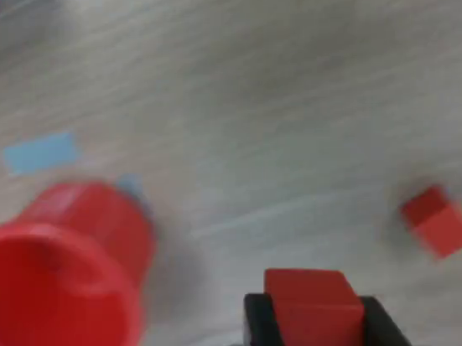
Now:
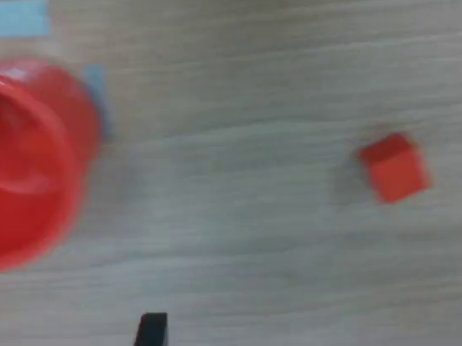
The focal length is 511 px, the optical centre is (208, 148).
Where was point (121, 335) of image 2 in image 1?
out of view
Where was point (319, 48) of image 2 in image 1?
[337, 120]
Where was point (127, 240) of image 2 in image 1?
[197, 323]
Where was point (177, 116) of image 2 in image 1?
[216, 206]
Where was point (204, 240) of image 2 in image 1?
hidden
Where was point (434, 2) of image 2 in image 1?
[445, 56]
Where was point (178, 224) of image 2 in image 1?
[240, 302]
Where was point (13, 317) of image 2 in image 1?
out of view
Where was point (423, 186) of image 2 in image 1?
out of view
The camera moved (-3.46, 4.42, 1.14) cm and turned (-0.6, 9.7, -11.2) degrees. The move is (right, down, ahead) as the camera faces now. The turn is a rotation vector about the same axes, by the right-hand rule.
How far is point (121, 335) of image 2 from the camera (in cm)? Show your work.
In image 1: out of view, so can't triangulate
Depth by eye ≈ 34.1 cm
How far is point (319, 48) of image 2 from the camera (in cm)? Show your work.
In image 1: (337, 120)
Lens distortion: small
With the camera's turn undone = (337, 120) rotated by (0.6, -9.7, 11.2) degrees = (252, 132)
Shift in y = 132 - 48 = 84 px
Pixels from centre = 132 - 148 = -16 px
Depth = (focal length * move down - pixels from centre * move ahead) / shift = (511 * 4.42 - (-16) * 1.14) / 84 = (2258.62 - (-18.24)) / 84 = 2276.86 / 84 = 27.1 cm
